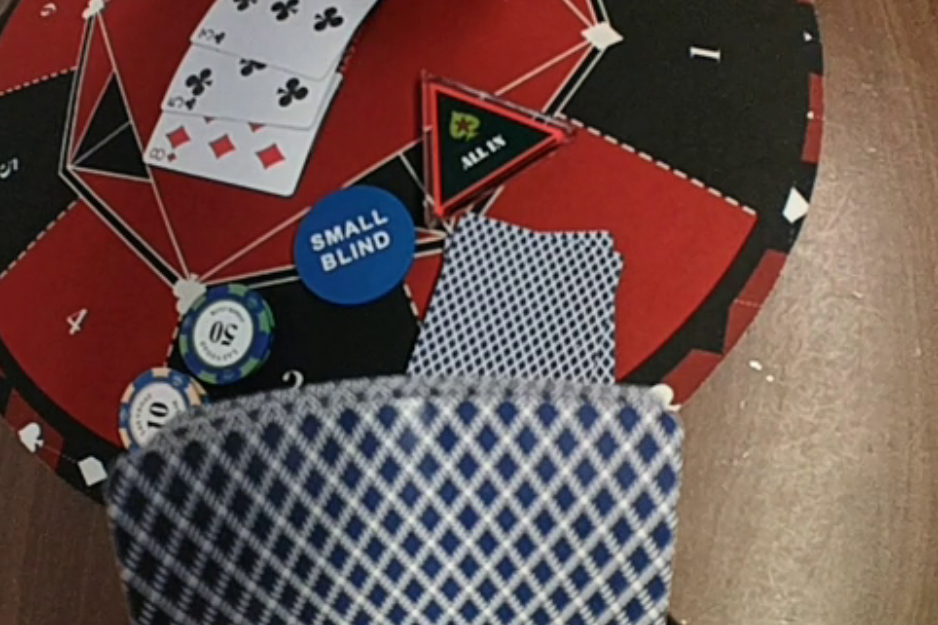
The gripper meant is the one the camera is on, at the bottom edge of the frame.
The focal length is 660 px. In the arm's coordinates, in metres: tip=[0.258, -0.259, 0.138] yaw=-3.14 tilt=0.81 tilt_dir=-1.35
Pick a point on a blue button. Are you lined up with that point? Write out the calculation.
Blue button: at (357, 236)
Spot straight below the gripper: (427, 605)
Offset right in the picture ≈ -0.054 m
Offset up in the picture ≈ 0.115 m
Picture right, in the arm's axes = (cos(yaw), sin(yaw)) = (cos(-3.14), sin(-3.14)) = (-1.000, -0.002)
Picture up, in the arm's axes = (-sin(yaw), cos(yaw)) = (0.002, -1.000)
Move = offset right × picture right + offset up × picture up = -0.054 × (-1.000, -0.002) + 0.115 × (0.002, -1.000) = (0.054, -0.115) m
Target = tip + move = (0.258, -0.259) + (0.054, -0.115) = (0.312, -0.374) m
Length of the move = √(0.054² + (-0.115)²) = 0.127 m
Lined up (within 0.02 m)? 0.127 ≥ 0.02, so no
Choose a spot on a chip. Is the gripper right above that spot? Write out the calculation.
Chip: at (228, 328)
Spot straight below the gripper: (427, 605)
Offset right in the picture ≈ -0.104 m
Offset up in the picture ≈ 0.080 m
Picture right, in the arm's axes = (cos(yaw), sin(yaw)) = (cos(-3.14), sin(-3.14)) = (-1.000, -0.002)
Picture up, in the arm's axes = (-sin(yaw), cos(yaw)) = (0.002, -1.000)
Move = offset right × picture right + offset up × picture up = -0.104 × (-1.000, -0.002) + 0.080 × (0.002, -1.000) = (0.104, -0.080) m
Target = tip + move = (0.258, -0.259) + (0.104, -0.080) = (0.362, -0.339) m
Length of the move = √(0.104² + (-0.080)²) = 0.131 m
Lined up (within 0.02 m)? 0.131 ≥ 0.02, so no
